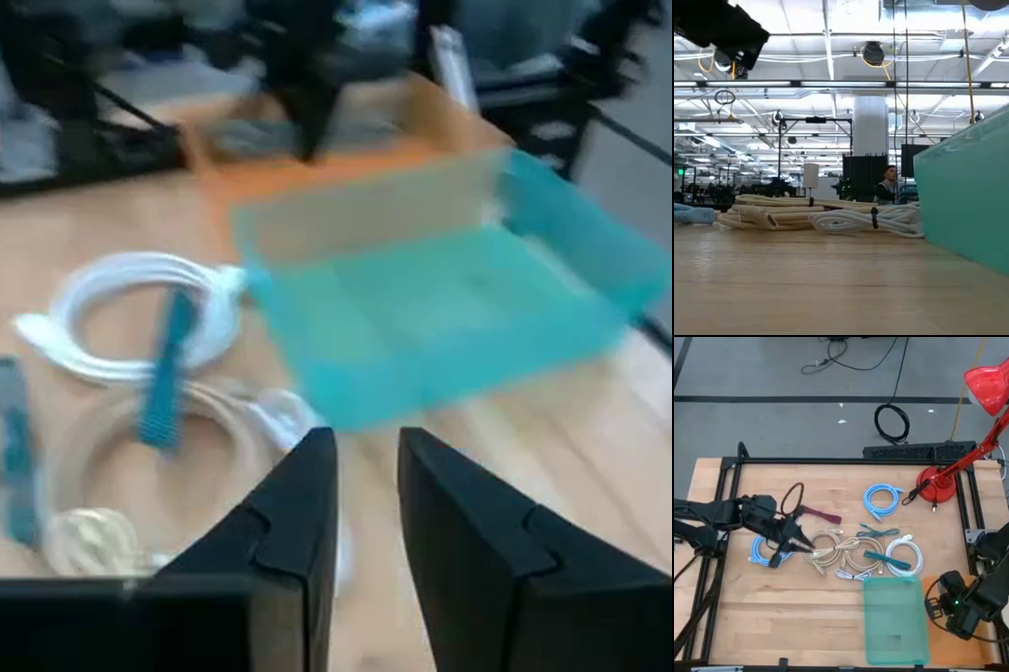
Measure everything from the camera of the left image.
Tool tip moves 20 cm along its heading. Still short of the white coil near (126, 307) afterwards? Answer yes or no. yes
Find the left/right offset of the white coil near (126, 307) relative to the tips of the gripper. left: 5.8 in
